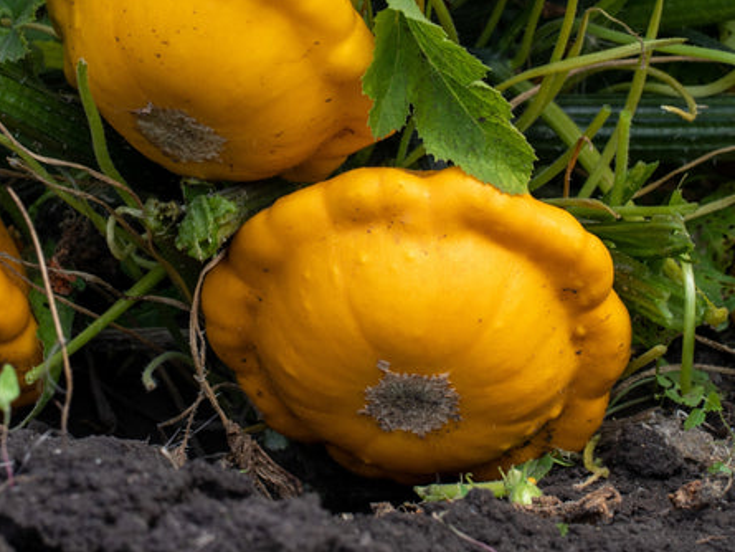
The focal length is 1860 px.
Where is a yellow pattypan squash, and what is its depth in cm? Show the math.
Location: (420, 324)
Opposite edges: (202, 295), (628, 351)
Apparent span = sqrt((628 - 202)^2 + (351 - 295)^2) = 430 px
Actual span: about 18.8 cm
Depth = focal length * actual span / apparent span = 1860 * 18.8 / 430 = 81.3 cm
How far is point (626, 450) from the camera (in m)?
0.847
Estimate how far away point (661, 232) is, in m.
0.842
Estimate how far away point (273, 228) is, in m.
0.824
